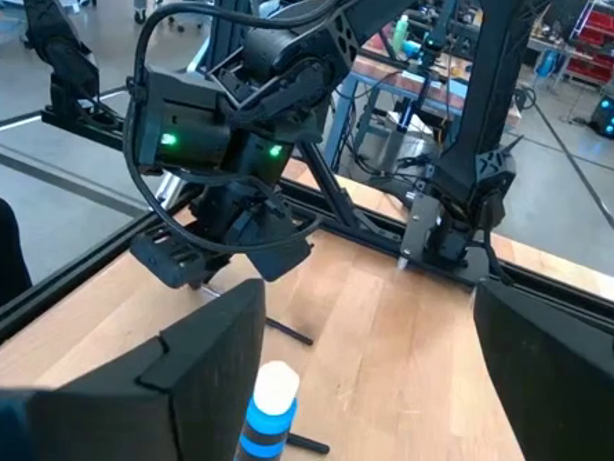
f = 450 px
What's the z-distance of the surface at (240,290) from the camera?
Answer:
The surface at (240,290) sits about 9.7cm away.
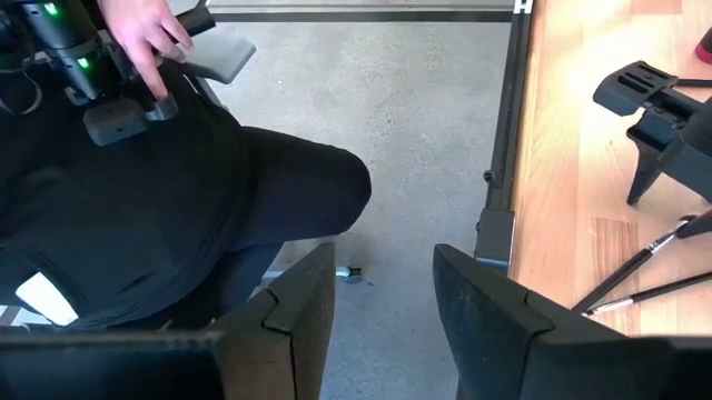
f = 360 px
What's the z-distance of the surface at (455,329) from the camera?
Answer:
The surface at (455,329) sits about 9.0cm away.
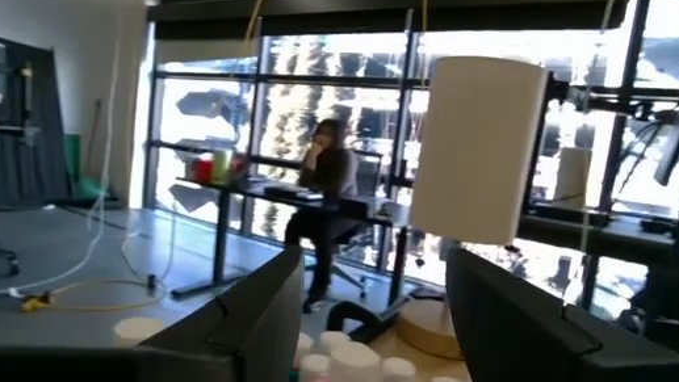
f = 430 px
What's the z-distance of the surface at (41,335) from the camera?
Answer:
The surface at (41,335) sits about 202.1cm away.
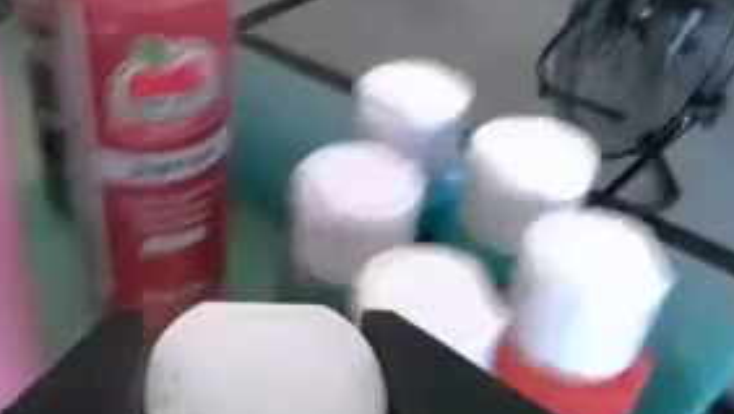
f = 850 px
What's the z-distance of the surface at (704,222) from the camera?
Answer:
The surface at (704,222) sits about 175.6cm away.
